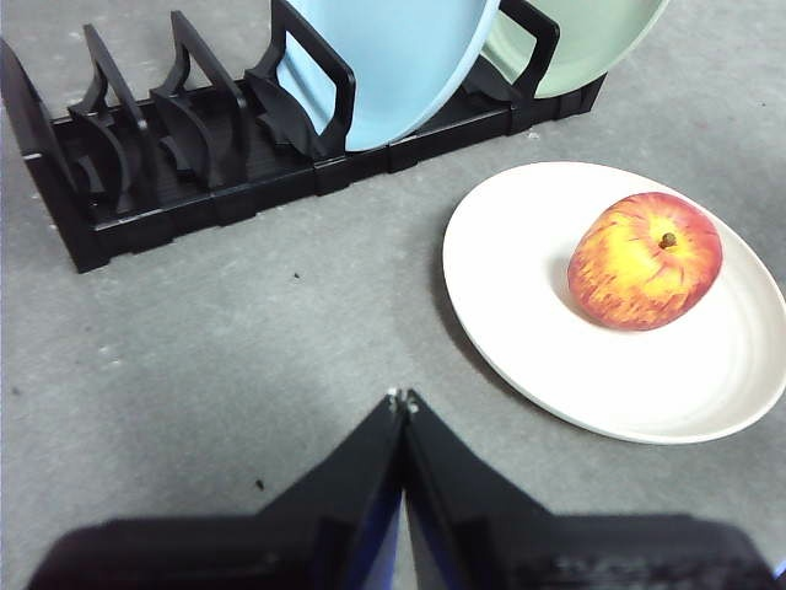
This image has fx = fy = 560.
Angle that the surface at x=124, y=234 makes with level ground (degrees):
81°
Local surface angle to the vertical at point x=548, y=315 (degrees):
89°
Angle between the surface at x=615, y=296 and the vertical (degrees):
2°
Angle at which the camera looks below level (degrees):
51°
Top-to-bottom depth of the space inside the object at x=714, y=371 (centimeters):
2 centimetres
